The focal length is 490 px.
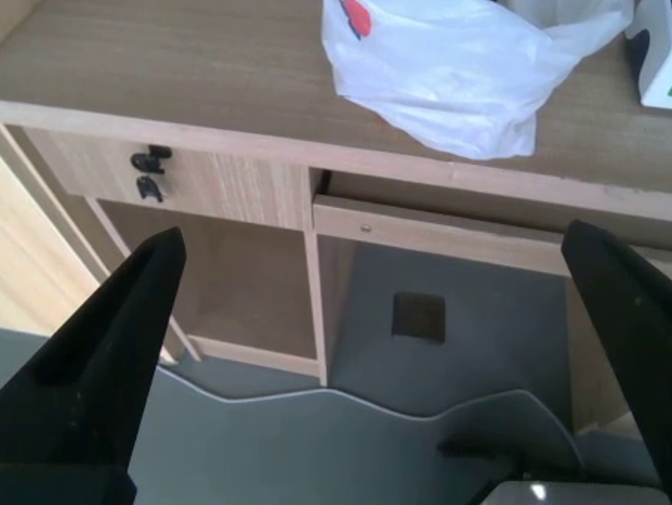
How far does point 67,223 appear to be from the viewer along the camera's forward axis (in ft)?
2.074

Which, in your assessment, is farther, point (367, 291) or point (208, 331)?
point (367, 291)

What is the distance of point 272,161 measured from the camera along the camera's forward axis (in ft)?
1.490

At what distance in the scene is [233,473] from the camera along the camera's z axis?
91.7 centimetres

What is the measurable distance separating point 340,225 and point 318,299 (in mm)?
206

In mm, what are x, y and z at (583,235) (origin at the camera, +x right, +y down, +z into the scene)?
(59, -4, 119)

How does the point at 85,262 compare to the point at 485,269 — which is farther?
the point at 485,269

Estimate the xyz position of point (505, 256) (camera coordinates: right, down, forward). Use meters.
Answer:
(0.174, 0.005, 0.514)

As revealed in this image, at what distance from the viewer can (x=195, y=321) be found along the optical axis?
960 mm

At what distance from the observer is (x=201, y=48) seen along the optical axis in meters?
0.479

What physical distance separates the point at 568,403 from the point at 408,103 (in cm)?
86.8

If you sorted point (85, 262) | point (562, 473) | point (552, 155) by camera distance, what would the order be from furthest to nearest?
point (562, 473) > point (85, 262) > point (552, 155)

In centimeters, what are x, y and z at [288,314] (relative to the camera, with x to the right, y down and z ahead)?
(-9.8, 12.5, 97.7)

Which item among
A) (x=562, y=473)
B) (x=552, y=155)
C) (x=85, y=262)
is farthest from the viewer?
(x=562, y=473)

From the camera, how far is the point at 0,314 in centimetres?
98.7

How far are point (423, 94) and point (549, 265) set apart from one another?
0.258 meters

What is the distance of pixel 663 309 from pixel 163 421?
1.028 metres

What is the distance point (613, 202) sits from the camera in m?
0.398

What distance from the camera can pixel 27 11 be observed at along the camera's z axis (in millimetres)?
507

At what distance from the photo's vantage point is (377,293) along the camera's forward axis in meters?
1.158

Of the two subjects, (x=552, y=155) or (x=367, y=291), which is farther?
(x=367, y=291)

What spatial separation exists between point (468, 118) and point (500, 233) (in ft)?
0.533

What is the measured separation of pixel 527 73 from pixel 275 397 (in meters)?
0.828
